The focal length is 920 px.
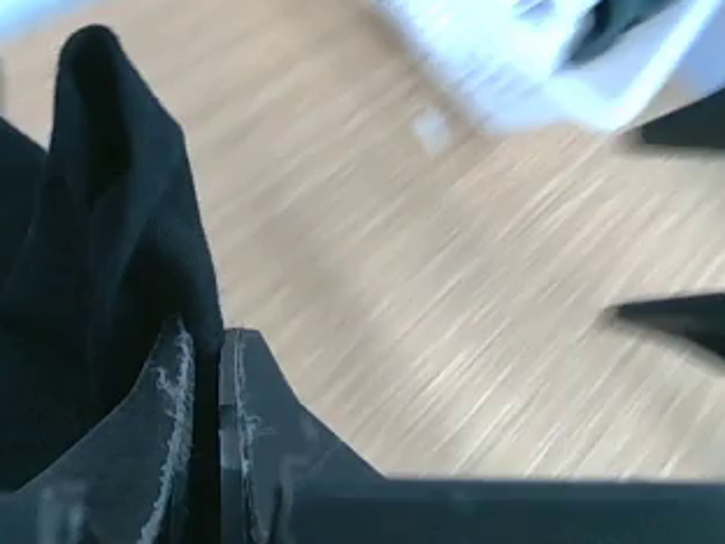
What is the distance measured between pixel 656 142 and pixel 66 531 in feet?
1.45

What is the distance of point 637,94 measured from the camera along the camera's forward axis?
61.2 cm

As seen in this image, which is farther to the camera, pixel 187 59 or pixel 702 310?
pixel 187 59

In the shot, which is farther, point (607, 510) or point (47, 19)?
point (47, 19)

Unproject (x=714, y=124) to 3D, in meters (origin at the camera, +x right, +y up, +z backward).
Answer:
(0.154, 0.066, -0.423)

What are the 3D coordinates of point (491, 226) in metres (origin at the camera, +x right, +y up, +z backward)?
(0.088, 0.032, -0.654)

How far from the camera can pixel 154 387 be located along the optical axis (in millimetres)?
112

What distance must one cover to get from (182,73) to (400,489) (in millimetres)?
537

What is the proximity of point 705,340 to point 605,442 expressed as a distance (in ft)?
0.89

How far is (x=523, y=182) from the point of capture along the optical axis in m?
0.69

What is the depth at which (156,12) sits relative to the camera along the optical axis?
0.55m

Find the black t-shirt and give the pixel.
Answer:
(68, 245)

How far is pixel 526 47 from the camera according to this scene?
0.58 m

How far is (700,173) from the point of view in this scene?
2.665 feet

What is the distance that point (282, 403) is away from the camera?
0.355 feet

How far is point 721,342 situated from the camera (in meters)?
0.40

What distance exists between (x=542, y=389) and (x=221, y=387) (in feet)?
1.78

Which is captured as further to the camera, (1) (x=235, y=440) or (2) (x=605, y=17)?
(2) (x=605, y=17)
